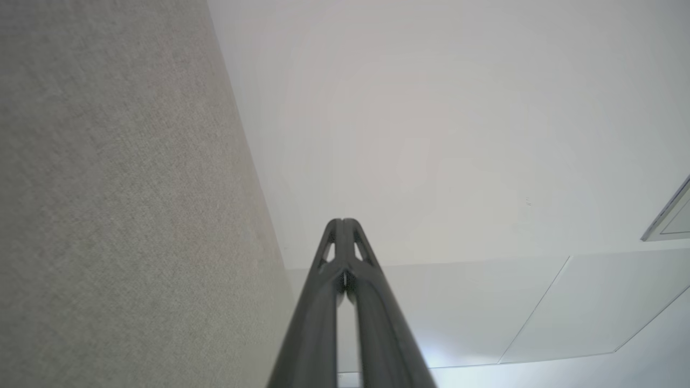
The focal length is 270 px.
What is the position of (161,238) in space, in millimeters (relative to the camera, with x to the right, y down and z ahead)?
(-138, 40, 198)

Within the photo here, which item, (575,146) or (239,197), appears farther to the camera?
(575,146)

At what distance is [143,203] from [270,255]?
0.333 m

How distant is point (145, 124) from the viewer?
18.8 cm

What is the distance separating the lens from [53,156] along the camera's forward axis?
12.5 centimetres

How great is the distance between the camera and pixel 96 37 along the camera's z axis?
152mm

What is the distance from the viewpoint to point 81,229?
0.138m

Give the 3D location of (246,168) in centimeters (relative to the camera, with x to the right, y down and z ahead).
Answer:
(-14.4, -2.5, 39.2)

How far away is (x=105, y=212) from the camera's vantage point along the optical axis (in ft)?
0.500

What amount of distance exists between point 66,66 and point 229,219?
209mm

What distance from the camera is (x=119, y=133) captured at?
16.6 centimetres

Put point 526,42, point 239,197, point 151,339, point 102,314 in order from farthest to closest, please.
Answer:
1. point 526,42
2. point 239,197
3. point 151,339
4. point 102,314

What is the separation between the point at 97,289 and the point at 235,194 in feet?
0.663

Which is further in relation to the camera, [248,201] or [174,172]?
[248,201]

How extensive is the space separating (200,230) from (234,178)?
0.103 meters

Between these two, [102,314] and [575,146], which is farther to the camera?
[575,146]

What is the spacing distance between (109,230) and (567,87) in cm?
67.3

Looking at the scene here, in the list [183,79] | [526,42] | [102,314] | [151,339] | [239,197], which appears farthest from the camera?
[526,42]

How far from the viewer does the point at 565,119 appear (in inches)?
19.83

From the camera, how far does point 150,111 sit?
0.195 metres

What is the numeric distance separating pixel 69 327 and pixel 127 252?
0.158ft

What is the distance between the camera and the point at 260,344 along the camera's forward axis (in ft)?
1.281

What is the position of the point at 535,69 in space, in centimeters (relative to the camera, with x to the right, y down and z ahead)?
(33.9, -20.6, 46.0)
